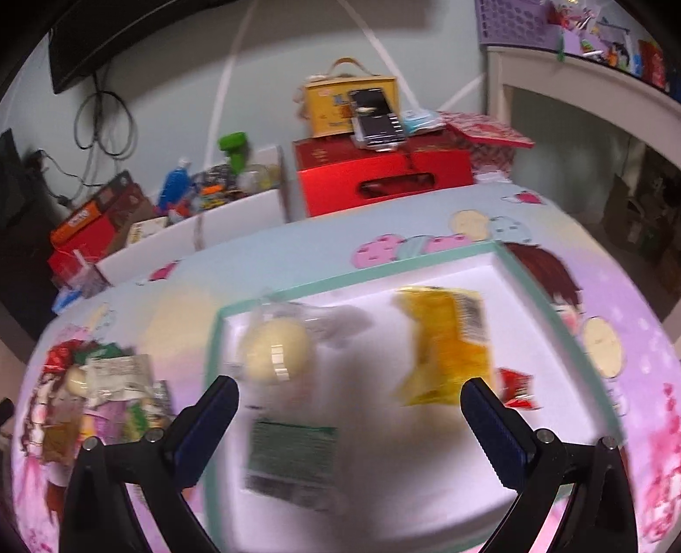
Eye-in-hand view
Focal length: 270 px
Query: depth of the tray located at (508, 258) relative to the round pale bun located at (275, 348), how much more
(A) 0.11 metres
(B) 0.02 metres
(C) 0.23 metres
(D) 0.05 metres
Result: D
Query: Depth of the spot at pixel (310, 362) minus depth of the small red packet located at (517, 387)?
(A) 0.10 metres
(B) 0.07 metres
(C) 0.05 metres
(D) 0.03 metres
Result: B
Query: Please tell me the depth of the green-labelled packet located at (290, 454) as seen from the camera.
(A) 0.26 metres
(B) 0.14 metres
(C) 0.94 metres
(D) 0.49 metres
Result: B
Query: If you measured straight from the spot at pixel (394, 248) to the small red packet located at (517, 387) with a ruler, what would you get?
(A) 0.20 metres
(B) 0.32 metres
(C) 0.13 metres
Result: A
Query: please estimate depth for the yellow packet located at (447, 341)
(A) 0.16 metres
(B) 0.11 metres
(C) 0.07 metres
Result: A
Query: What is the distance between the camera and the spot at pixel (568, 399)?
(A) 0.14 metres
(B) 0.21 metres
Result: A
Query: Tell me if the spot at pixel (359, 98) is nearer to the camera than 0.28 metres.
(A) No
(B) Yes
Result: A
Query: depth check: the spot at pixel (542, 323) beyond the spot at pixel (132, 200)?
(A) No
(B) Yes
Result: A
